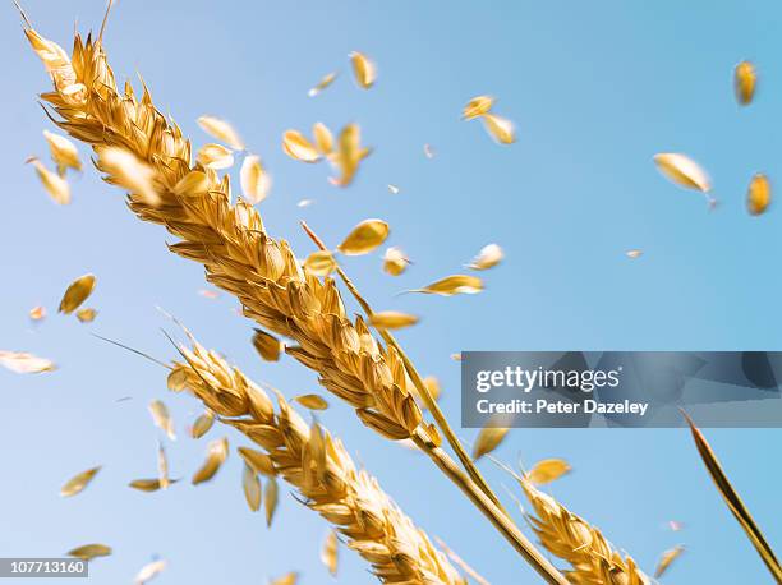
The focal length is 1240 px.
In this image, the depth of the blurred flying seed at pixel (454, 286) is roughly 0.206 meters.
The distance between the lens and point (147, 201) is 0.186 meters.
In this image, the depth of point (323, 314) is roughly 0.187 meters.
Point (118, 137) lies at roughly 0.188 meters from the camera.
